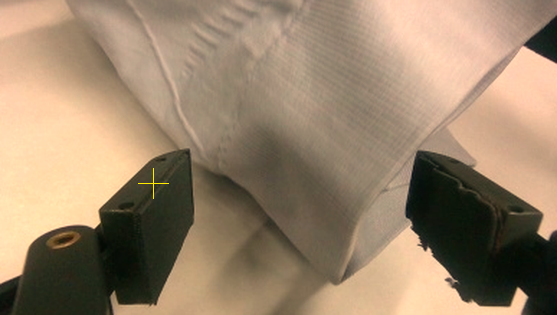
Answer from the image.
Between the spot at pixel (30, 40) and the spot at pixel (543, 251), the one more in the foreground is the spot at pixel (543, 251).
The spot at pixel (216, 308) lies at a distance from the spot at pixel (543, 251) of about 10.1 cm.
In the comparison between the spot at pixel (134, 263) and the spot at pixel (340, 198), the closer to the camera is the spot at pixel (134, 263).
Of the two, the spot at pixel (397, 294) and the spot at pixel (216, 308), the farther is the spot at pixel (397, 294).
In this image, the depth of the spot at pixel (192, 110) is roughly 11.9 cm.
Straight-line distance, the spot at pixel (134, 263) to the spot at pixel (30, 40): 19.0 cm.
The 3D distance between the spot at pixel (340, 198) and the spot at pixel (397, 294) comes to 7.8 cm.
